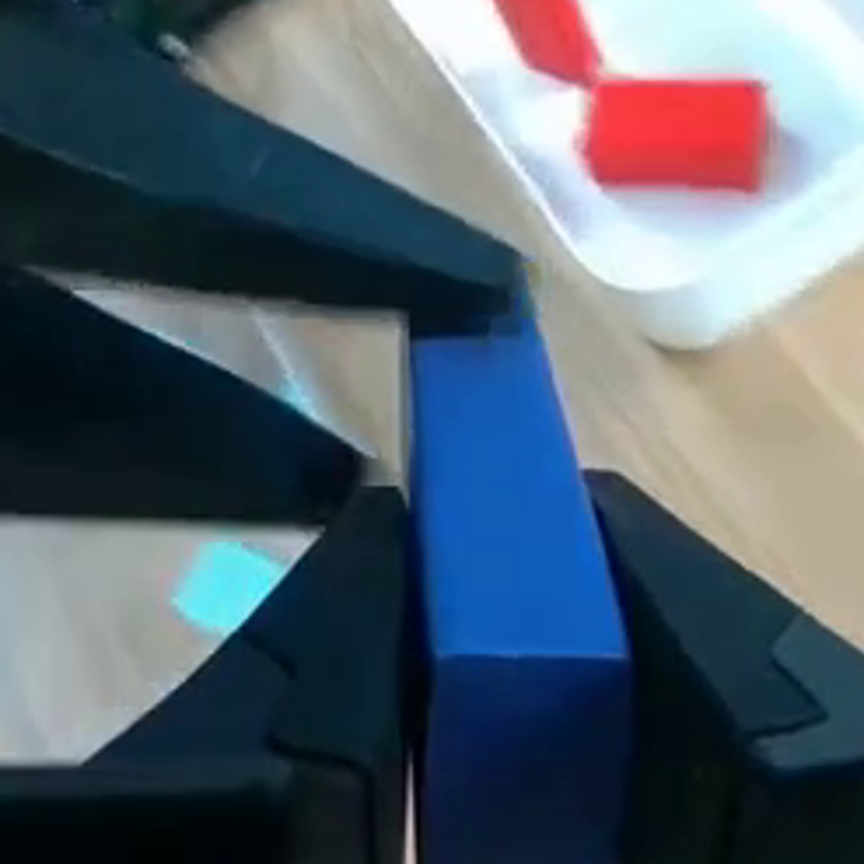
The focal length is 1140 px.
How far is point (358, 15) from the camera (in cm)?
50.3
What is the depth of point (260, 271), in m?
0.130
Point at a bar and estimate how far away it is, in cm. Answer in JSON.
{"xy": [498, 547], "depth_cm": 8.6}
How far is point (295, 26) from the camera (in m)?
0.515
